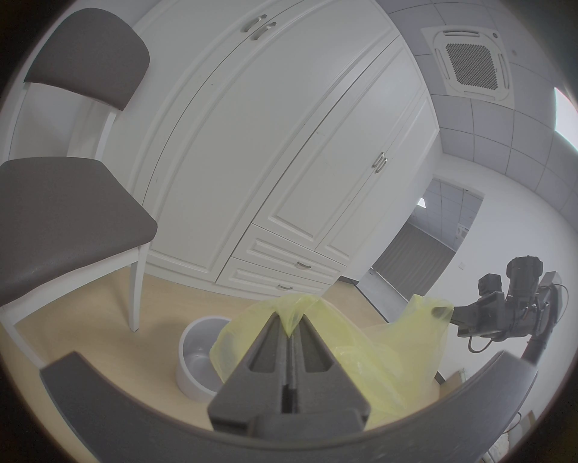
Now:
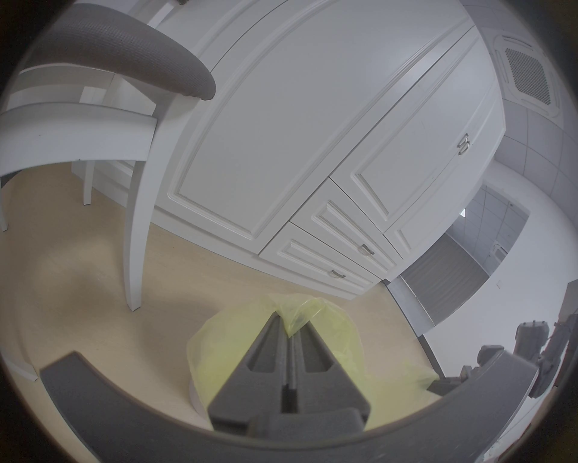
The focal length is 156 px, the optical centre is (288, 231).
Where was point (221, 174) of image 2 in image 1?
[177, 233]
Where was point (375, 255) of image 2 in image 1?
[313, 268]
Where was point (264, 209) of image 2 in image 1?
[211, 251]
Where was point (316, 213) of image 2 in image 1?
[250, 248]
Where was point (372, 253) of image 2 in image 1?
[309, 267]
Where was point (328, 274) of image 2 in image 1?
[276, 288]
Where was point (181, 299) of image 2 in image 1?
[164, 320]
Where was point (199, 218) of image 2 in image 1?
[168, 263]
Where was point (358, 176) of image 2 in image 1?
[274, 217]
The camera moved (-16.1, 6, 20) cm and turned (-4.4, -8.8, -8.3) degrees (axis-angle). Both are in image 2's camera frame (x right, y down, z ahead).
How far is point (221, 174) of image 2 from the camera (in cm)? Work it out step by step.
Match in image 1: (177, 233)
Lens distortion: too large to triangulate
Depth: about 37.5 cm
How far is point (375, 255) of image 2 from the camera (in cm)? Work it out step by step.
Match in image 1: (313, 268)
Lens distortion: too large to triangulate
Depth: about 70.4 cm
